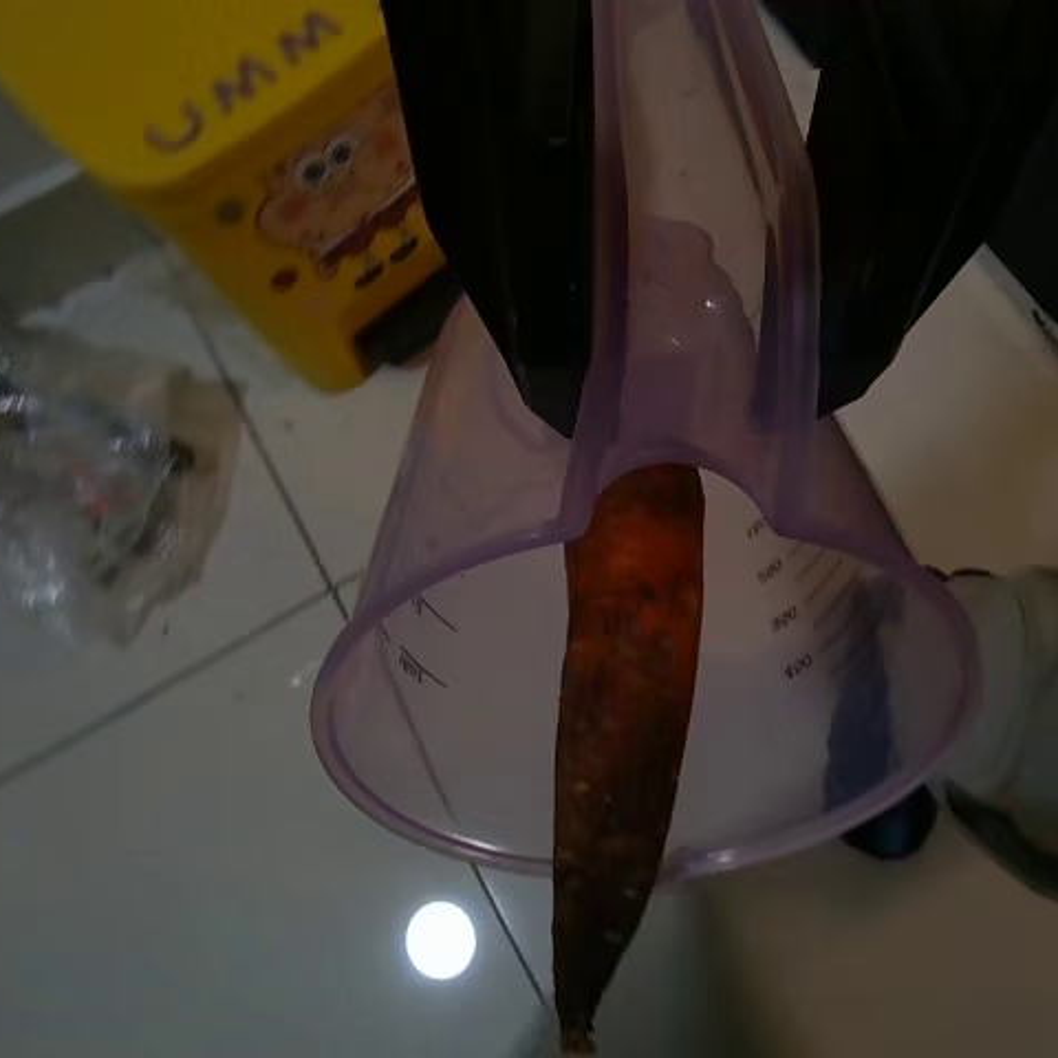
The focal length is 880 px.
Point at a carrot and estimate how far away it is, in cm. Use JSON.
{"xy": [638, 560], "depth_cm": 10.6}
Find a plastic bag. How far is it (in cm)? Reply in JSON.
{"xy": [69, 461], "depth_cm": 57.3}
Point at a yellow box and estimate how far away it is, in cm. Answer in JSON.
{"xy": [236, 120], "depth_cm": 41.2}
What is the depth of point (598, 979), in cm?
10.7
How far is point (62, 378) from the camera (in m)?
0.585
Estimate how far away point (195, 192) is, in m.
0.421
